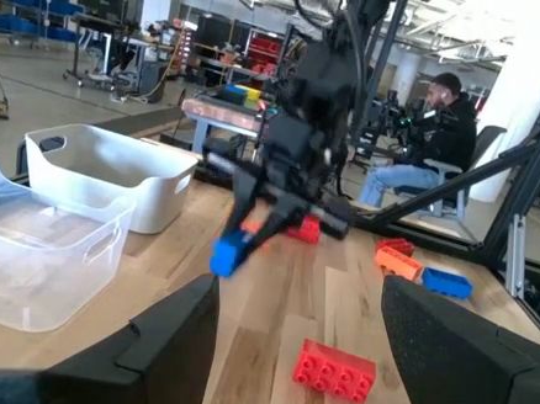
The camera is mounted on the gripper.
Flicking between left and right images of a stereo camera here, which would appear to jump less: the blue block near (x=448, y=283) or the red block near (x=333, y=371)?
the blue block
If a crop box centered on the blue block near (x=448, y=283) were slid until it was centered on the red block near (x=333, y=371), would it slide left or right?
left
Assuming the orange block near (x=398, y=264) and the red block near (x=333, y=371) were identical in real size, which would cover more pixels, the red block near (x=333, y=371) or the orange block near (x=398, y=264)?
the red block
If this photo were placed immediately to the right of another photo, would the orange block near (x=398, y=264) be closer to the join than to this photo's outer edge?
no
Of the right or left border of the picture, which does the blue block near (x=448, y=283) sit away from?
left
